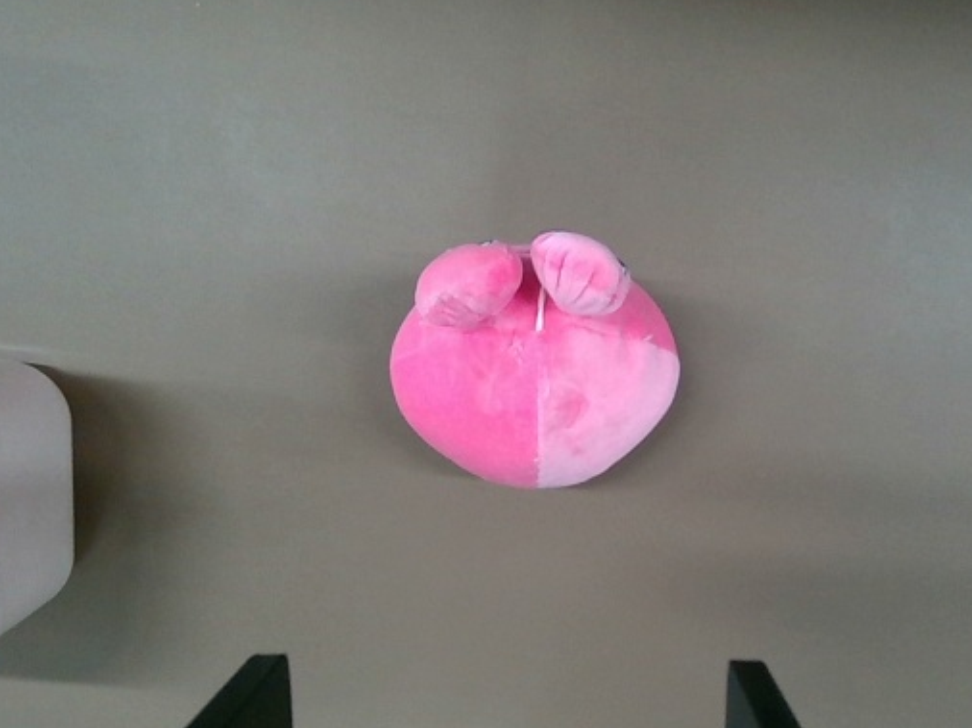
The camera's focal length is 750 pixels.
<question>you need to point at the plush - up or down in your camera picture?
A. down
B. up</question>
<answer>B.</answer>
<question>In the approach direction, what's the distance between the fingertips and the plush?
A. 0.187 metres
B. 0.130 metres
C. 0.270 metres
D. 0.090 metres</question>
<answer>C.</answer>
